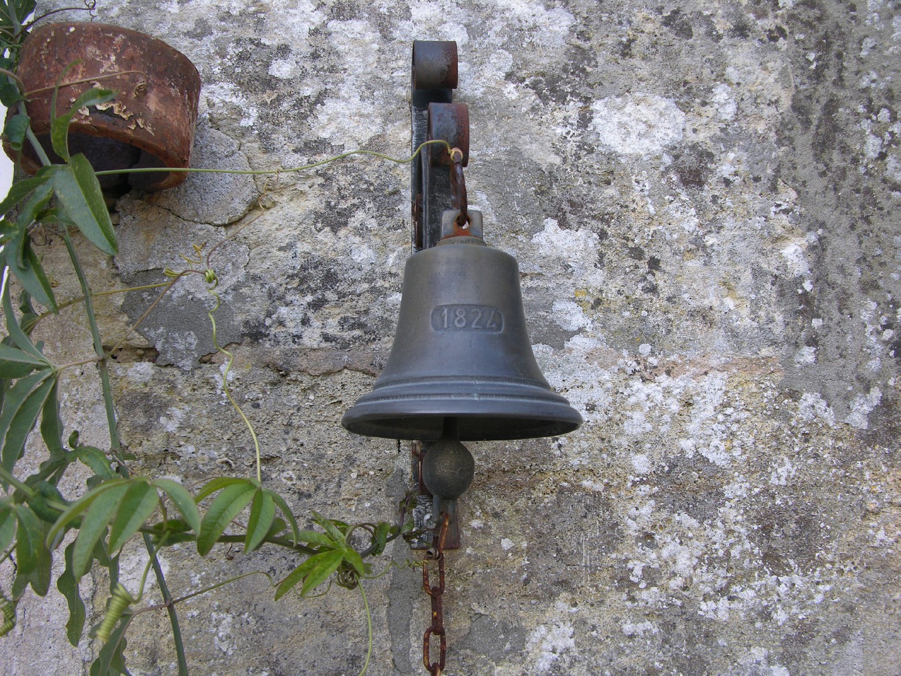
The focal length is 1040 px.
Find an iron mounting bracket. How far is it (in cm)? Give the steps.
Pixel: (432, 209)
Edge pixels: (424, 548), (435, 43)
Size in the image = √((435 - 424)² + (548 - 43)²) = 505 px
Physical size ≈ 43.0 cm
Depth = focal length × physical size / size in the image = 1040 × 43.0 / 505 = 88.6 cm
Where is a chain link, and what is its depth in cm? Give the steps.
Pixel: (458, 188)
Edge pixels: (454, 148), (463, 229)
Size in the image = √((463 - 454)² + (229 - 148)²) = 81 px
Physical size ≈ 6.2 cm
Depth = focal length × physical size / size in the image = 1040 × 6.2 / 81 = 79.6 cm
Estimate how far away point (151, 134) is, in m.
0.832
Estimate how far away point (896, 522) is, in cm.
89.8
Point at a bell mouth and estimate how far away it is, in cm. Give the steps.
Pixel: (464, 407)
Edge pixels: (349, 410), (577, 412)
Size in the image = √((577 - 349)² + (412 - 410)²) = 228 px
Physical size ≈ 16.4 cm
Depth = focal length × physical size / size in the image = 1040 × 16.4 / 228 = 74.8 cm
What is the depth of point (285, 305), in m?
0.924
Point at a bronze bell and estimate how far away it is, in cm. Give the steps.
Pixel: (462, 352)
Edge pixels: (457, 212), (462, 439)
Size in the image = √((462 - 457)² + (439 - 212)²) = 227 px
Physical size ≈ 17.2 cm
Depth = focal length × physical size / size in the image = 1040 × 17.2 / 227 = 78.8 cm
